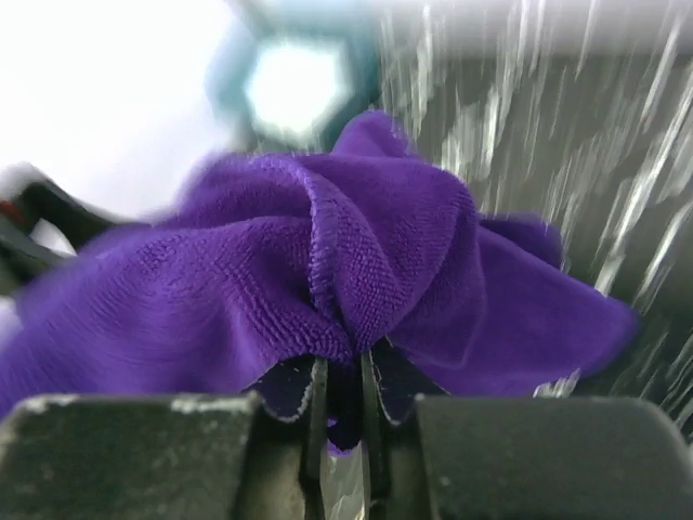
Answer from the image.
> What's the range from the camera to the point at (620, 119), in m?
0.431 m
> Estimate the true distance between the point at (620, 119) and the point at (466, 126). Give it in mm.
170 mm
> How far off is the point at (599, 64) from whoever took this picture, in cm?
46.2 cm
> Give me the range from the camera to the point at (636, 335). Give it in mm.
367 mm
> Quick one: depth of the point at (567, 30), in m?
0.496 m
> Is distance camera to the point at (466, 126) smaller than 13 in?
no
